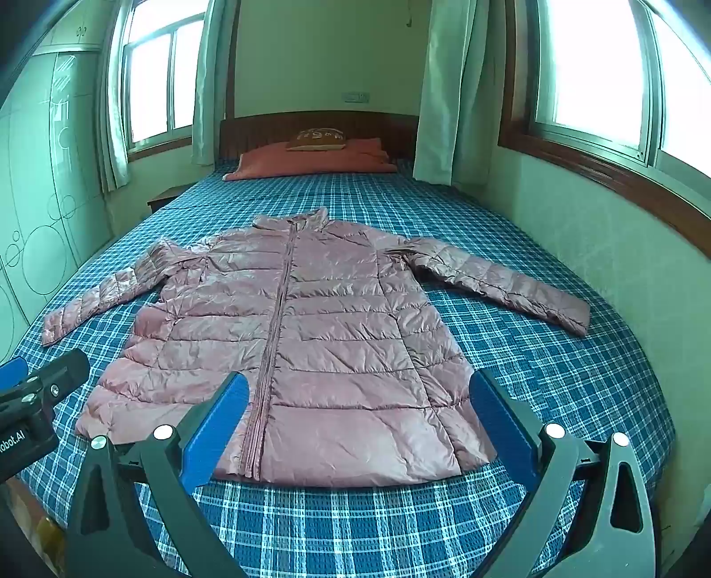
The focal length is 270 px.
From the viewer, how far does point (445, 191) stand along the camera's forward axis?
3.904 ft

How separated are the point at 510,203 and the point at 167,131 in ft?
8.218

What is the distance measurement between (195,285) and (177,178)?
6.330 feet

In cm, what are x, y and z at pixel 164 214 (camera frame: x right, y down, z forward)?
(-82.0, -35.8, 90.3)

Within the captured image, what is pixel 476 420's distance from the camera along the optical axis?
0.262 metres

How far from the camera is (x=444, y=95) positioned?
2.585ft

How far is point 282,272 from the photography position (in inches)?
19.20

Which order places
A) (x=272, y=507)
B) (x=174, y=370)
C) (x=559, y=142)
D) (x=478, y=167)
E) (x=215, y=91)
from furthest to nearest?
(x=215, y=91), (x=478, y=167), (x=559, y=142), (x=174, y=370), (x=272, y=507)

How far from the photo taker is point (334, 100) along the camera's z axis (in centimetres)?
160.3

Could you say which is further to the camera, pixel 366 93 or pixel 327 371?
pixel 366 93

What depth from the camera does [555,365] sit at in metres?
0.338

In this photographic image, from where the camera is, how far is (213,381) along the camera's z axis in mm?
291

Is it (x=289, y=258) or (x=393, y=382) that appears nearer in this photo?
(x=393, y=382)

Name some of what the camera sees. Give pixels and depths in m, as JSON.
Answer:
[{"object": "blue plaid bed", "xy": [556, 378], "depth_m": 0.319}, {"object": "shiny pink quilted jacket", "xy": [302, 338], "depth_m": 0.364}]

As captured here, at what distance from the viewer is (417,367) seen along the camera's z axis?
329mm

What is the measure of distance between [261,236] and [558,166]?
2.880ft

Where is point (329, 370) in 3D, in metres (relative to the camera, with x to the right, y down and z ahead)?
(-0.034, 0.085, 0.317)

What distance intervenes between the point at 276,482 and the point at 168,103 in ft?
8.659
